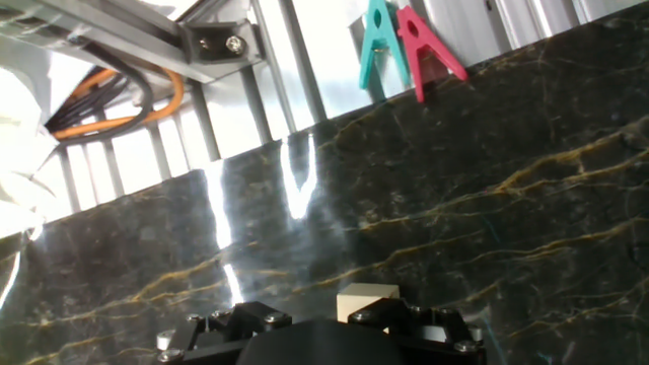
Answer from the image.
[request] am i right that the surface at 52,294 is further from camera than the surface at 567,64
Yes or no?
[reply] yes
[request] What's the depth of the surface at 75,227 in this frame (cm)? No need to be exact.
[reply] The surface at 75,227 appears at a camera distance of 34 centimeters.
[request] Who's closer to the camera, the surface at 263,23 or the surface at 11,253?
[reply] Between the surface at 263,23 and the surface at 11,253, the lens is nearest to the surface at 263,23.
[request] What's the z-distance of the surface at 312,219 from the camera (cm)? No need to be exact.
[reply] Judging by eye, the surface at 312,219 is 29 centimeters from the camera.
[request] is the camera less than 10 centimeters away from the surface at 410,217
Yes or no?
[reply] no
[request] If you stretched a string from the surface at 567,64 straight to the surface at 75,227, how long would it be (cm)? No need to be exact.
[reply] The distance separating the surface at 567,64 and the surface at 75,227 is roughly 35 centimeters.
